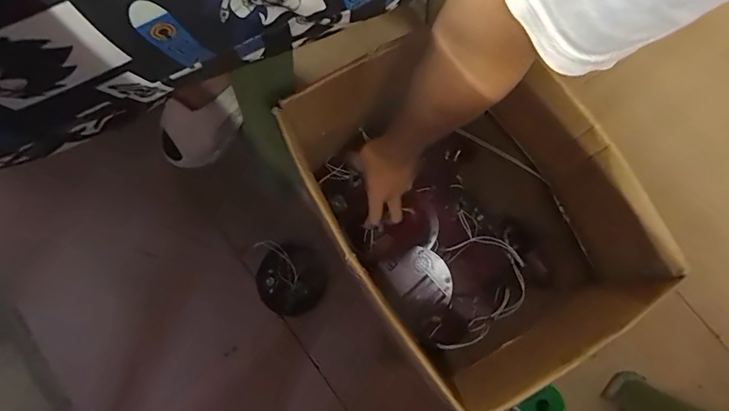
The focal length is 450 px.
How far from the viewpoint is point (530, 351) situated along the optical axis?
489 mm

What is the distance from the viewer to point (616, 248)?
20.33 inches

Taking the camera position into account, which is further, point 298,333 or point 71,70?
point 298,333

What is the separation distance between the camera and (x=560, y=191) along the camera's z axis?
1.882ft

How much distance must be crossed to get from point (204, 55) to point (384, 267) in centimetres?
51.7

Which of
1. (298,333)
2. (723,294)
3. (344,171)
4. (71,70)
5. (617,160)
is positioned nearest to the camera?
(71,70)

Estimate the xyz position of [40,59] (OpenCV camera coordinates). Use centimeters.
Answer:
(-16.3, -7.3, 21.9)

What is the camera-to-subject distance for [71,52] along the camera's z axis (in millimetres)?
223

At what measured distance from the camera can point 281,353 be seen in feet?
2.695

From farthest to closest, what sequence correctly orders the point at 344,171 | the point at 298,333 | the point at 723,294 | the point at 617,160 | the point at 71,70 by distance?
the point at 723,294 > the point at 298,333 > the point at 344,171 > the point at 617,160 > the point at 71,70

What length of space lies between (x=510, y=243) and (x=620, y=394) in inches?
12.71

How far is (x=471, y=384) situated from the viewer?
478mm

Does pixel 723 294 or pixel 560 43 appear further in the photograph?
pixel 723 294

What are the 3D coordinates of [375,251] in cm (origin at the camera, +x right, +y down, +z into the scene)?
(1.6, 7.1, 69.7)

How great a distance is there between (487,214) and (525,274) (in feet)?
0.392

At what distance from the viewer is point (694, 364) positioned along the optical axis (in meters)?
0.851

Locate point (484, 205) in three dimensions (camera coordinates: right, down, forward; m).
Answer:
(0.210, -0.001, 0.782)

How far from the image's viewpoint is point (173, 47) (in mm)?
253

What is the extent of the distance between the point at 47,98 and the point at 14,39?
35mm

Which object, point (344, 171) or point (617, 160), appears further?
point (344, 171)

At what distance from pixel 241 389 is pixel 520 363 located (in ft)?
1.710

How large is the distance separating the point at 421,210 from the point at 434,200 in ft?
0.182

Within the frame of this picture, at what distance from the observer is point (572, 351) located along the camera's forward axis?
44.0cm
